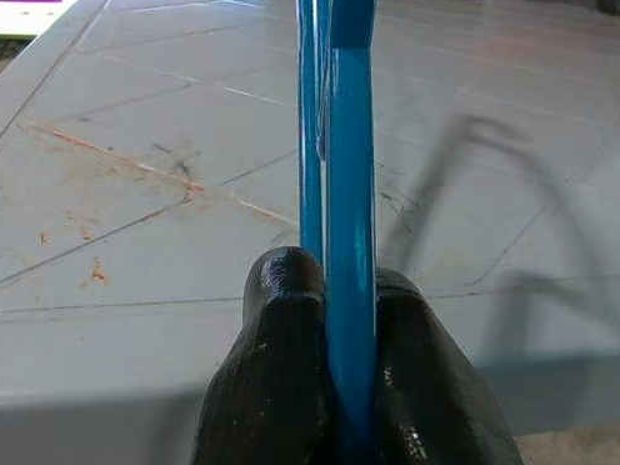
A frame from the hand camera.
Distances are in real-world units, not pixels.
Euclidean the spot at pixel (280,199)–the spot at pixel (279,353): 160 millimetres
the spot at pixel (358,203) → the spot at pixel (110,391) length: 103 millimetres
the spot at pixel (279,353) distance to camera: 63 millimetres
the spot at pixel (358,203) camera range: 68 millimetres
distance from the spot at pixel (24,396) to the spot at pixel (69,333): 21 millimetres
